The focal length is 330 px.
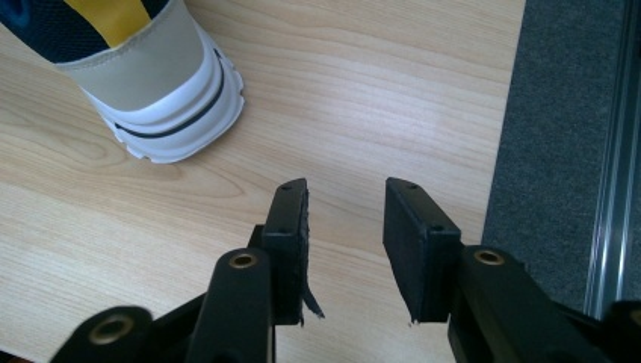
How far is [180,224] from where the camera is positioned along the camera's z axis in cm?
19.2

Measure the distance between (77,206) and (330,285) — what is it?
15.7 cm

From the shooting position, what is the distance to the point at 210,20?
0.227 metres

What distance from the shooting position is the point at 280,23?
0.226m

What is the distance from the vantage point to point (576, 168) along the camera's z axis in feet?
2.790

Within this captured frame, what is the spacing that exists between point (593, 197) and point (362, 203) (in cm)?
92.9

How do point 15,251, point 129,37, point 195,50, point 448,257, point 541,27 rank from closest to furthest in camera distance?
point 448,257
point 129,37
point 195,50
point 15,251
point 541,27

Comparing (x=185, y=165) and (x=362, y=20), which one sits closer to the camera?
(x=185, y=165)

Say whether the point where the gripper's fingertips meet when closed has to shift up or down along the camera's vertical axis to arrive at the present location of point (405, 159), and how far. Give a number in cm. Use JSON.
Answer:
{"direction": "up", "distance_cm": 2.2}

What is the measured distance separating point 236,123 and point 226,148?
0.71 inches

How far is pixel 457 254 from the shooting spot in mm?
75

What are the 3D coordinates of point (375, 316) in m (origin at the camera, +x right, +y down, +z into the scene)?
(0.031, 0.074, 0.181)

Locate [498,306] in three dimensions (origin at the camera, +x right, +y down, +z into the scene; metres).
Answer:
(0.031, 0.021, 0.057)

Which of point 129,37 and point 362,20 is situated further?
point 362,20

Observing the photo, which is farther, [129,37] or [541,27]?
[541,27]

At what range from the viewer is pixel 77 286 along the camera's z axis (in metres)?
0.184

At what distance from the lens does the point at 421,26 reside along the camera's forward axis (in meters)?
0.227

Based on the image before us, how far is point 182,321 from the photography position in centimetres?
6.5

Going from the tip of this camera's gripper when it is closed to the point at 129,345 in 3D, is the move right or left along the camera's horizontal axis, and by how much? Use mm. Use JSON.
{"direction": "left", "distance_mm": 39}

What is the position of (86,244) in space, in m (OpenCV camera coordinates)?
(-0.135, 0.036, 0.189)

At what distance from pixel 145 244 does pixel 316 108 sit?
0.431ft

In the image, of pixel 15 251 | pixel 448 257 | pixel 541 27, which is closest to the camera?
pixel 448 257

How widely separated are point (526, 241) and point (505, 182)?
6.10 inches

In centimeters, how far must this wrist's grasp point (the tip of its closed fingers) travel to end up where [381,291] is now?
9.3

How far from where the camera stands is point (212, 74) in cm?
17.6

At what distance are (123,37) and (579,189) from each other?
3.390 ft

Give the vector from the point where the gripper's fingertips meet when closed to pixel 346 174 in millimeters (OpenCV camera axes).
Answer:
(8, -13, 88)
